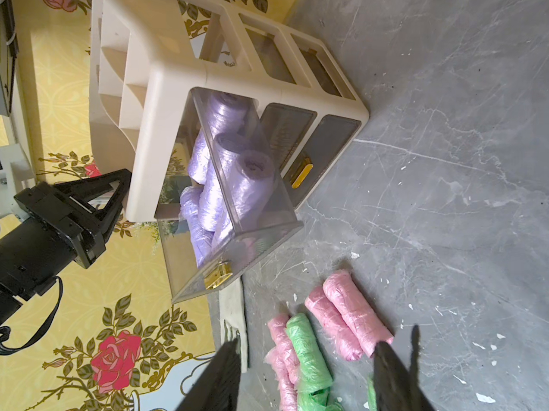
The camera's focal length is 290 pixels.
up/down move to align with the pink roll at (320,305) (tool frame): down: 23.2 cm
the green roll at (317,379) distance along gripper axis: 20.1 cm
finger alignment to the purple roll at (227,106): left: 6.5 cm and up: 3.6 cm
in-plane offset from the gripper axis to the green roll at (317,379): right: 2.4 cm and down: 32.6 cm
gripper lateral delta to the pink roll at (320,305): right: 2.8 cm
